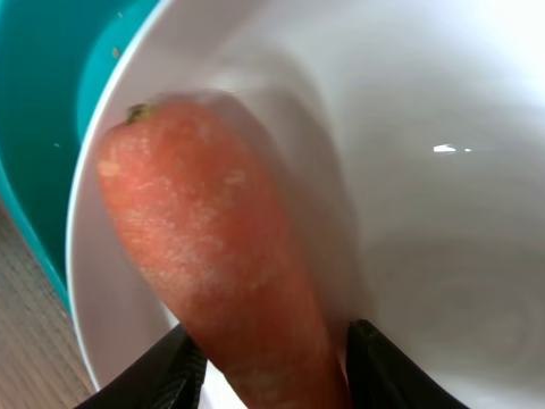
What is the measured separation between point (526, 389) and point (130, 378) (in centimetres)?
9.7

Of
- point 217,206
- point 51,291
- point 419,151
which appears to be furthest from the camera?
point 51,291

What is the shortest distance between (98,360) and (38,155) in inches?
2.23

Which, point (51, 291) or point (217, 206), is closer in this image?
point (217, 206)

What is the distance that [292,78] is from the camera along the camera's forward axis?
0.079 meters

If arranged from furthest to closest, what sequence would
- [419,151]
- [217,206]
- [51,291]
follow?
1. [51,291]
2. [419,151]
3. [217,206]

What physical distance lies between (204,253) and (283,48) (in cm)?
4.6

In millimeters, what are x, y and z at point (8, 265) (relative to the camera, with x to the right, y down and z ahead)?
(-87, 20, 122)

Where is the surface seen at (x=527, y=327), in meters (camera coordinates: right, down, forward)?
(0.063, 0.030, 0.089)

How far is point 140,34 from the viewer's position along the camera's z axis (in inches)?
2.54

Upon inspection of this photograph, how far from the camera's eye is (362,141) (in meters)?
0.082

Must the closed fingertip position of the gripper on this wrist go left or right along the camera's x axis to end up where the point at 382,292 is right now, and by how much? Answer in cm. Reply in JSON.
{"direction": "right", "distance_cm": 2.7}

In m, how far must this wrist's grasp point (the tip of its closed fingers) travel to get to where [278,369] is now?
0.025

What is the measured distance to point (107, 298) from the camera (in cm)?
9.1

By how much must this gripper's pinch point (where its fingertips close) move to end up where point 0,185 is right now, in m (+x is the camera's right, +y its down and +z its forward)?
(-0.077, -0.039, 0.009)

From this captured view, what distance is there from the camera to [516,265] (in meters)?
0.084

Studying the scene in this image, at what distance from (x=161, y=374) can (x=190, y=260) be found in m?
0.022

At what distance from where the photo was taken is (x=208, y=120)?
6.3cm

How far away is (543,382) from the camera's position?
0.303 feet

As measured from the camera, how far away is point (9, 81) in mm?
91

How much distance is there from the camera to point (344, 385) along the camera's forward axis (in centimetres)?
8.5

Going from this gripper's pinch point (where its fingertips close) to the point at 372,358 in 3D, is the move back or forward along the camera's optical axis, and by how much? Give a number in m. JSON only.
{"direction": "back", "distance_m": 0.022}

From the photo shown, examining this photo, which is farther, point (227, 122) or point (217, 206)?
point (227, 122)

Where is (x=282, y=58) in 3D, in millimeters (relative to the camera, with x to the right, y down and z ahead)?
(2, -31, 78)

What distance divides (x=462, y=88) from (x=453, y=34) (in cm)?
1.1

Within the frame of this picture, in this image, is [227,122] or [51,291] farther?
[51,291]
